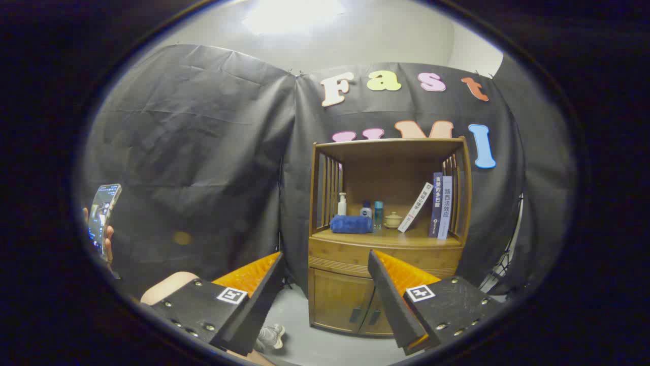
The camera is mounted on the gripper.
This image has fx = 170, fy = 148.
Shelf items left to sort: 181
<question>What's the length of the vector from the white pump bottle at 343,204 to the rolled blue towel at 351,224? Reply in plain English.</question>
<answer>The Euclidean distance from the white pump bottle at 343,204 to the rolled blue towel at 351,224 measures 20.9 centimetres.</answer>
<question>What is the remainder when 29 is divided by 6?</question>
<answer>5</answer>
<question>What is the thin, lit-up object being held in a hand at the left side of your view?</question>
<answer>It is a phone.</answer>
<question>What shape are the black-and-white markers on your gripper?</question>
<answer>Square</answer>
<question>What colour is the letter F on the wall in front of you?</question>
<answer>The letter F is pale pink.</answer>
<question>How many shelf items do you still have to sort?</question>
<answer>181 items</answer>
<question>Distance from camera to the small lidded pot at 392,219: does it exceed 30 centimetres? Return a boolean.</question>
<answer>True</answer>
